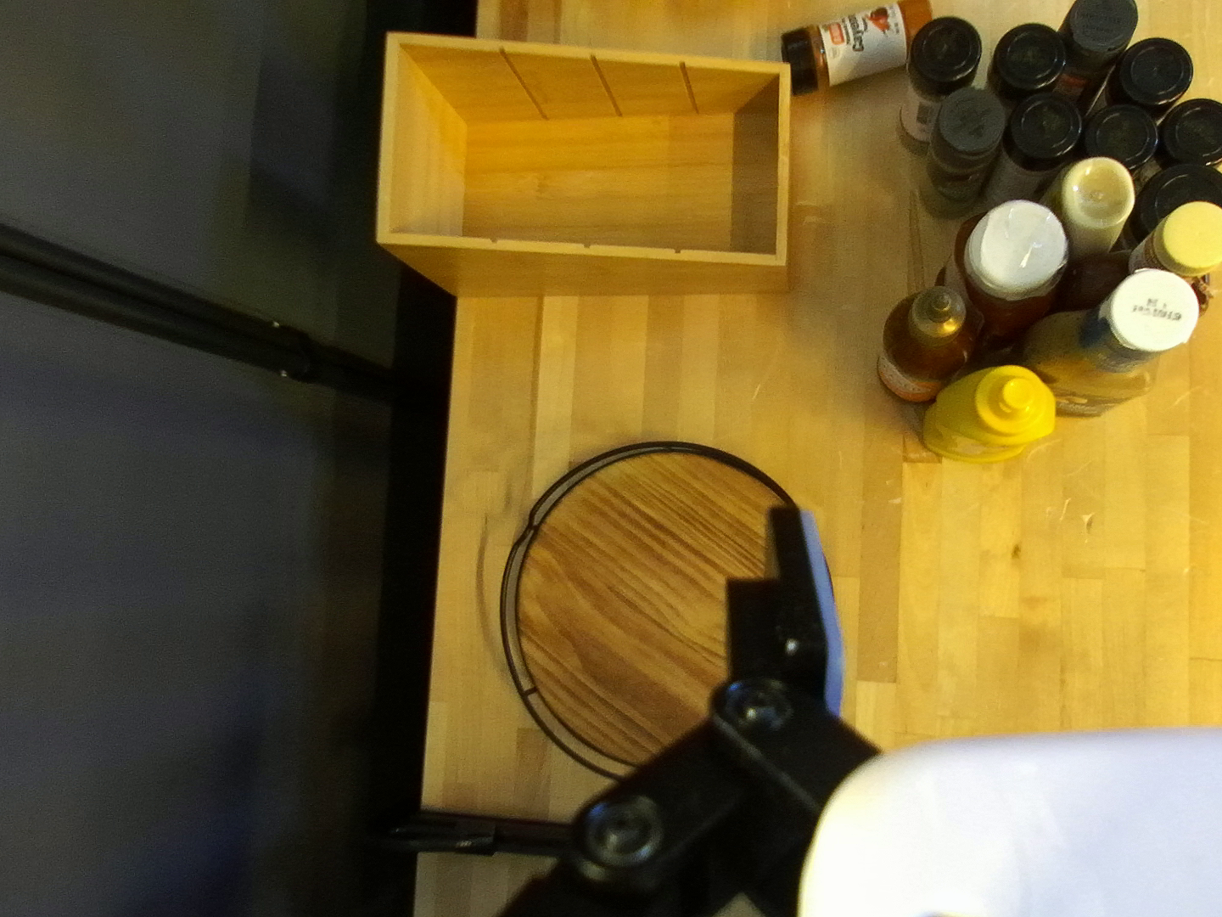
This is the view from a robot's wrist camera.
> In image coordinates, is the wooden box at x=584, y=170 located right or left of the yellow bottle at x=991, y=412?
left
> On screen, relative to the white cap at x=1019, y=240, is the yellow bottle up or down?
down
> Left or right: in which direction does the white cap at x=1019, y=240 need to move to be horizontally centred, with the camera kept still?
left
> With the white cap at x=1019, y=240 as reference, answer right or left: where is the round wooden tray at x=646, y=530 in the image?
left
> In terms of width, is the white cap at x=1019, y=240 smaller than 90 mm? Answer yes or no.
yes
